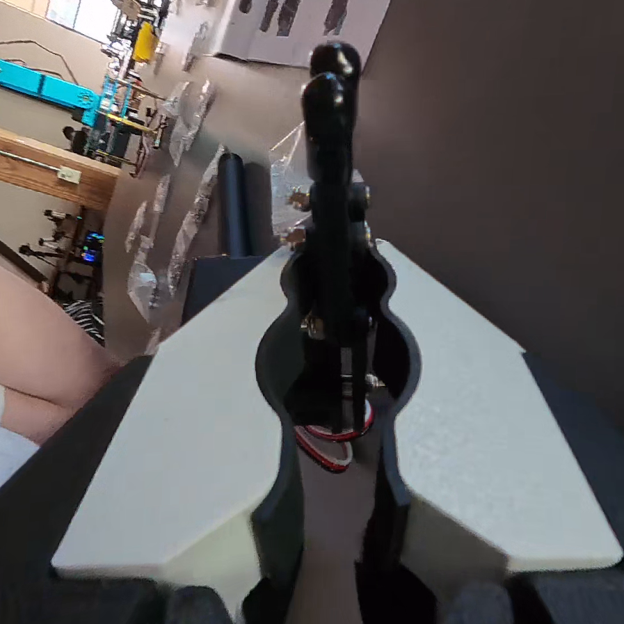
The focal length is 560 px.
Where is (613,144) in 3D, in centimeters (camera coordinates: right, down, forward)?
(6.4, -3.5, 11.3)

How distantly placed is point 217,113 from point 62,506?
0.43m

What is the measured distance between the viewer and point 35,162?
377.4 cm

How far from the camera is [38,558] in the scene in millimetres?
68

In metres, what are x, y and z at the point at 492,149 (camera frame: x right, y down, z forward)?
(0.049, -0.044, 0.147)

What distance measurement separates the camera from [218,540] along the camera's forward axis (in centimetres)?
6.9

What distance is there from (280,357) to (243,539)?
38mm

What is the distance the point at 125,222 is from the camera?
826 mm

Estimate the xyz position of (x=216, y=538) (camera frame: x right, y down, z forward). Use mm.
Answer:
(-11, 27, 69)

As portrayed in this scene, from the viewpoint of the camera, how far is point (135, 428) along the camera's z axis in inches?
3.28

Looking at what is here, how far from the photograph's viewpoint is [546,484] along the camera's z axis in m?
0.07

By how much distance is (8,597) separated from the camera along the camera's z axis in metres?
0.06

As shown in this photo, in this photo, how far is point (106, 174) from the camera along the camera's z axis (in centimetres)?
393.2

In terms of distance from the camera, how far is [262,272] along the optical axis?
118mm

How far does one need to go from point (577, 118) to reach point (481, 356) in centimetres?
6.8
